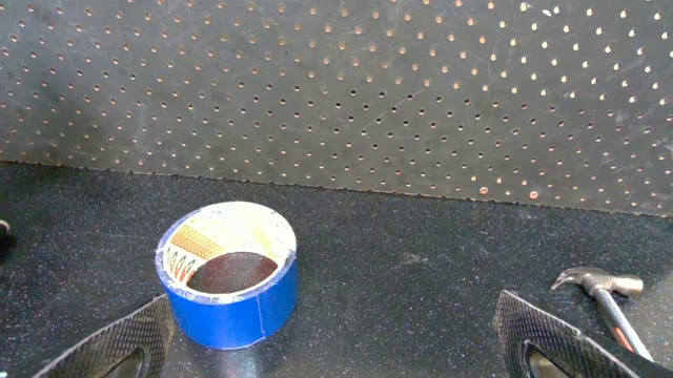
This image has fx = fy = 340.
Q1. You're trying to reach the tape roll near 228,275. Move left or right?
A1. left

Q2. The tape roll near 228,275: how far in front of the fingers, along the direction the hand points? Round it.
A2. roughly 4 inches

